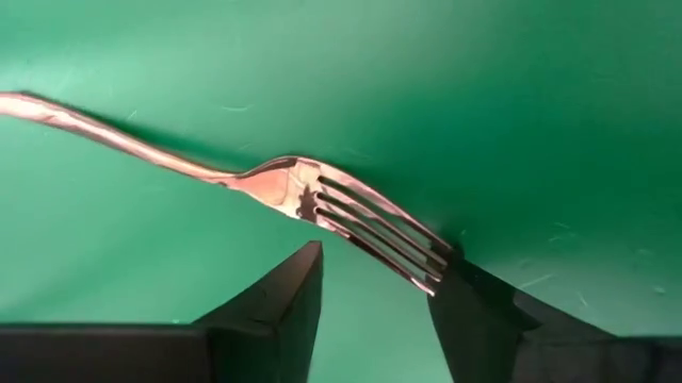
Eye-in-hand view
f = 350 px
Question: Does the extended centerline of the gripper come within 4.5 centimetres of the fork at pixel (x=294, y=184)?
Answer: yes

